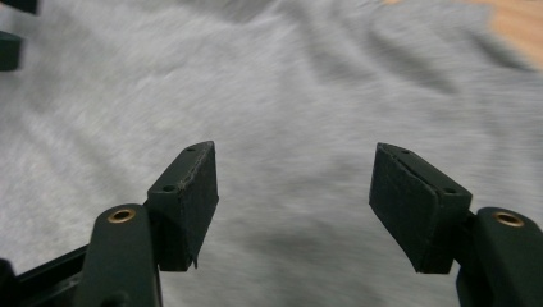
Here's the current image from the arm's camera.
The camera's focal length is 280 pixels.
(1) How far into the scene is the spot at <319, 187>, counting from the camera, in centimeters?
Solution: Approximately 15.0 cm.
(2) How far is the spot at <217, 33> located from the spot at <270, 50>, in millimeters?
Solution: Approximately 50 mm.
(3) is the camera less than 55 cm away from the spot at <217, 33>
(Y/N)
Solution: Y.
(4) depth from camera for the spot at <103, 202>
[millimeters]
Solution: Approximately 146 mm.
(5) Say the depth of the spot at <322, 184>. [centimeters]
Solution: Approximately 15.1 cm.
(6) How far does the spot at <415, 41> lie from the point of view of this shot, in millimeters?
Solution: Approximately 220 mm.
